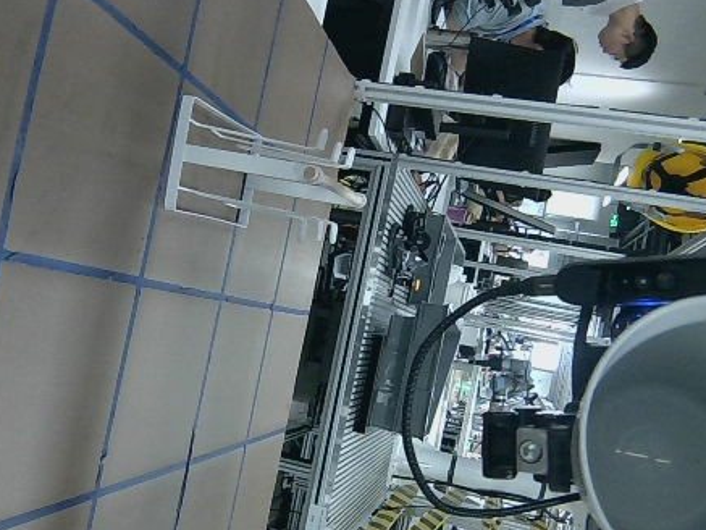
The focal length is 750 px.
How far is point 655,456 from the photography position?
304 millimetres

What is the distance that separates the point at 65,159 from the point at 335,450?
1.55 m

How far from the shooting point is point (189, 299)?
3.169 feet

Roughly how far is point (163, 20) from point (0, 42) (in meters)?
0.25

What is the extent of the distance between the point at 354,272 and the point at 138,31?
141.9 centimetres

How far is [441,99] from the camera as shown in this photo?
61.23 inches

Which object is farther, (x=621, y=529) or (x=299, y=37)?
(x=299, y=37)

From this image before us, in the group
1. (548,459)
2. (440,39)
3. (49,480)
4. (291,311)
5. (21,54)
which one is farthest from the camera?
(440,39)

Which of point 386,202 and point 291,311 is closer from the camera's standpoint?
point 291,311

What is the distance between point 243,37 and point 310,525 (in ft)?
4.83

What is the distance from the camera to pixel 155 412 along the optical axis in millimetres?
927

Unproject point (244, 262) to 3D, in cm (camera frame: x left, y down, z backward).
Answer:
(16.3, -0.3, -112.8)

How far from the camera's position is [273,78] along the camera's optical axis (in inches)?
44.00

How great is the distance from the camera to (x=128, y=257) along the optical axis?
798 mm

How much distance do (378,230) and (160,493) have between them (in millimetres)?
1261

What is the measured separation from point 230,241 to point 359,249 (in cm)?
106.0

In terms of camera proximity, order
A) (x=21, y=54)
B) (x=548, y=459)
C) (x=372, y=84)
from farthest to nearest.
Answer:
(x=372, y=84), (x=21, y=54), (x=548, y=459)

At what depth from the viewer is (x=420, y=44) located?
8.305ft

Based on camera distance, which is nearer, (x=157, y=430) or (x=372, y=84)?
(x=157, y=430)

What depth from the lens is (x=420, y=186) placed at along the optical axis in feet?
8.56

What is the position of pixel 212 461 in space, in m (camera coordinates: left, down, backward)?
(0.218, 0.305, -1.144)

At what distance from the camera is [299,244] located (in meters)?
1.38

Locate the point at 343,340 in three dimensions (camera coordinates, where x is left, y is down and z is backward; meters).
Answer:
(0.027, 0.210, -2.083)
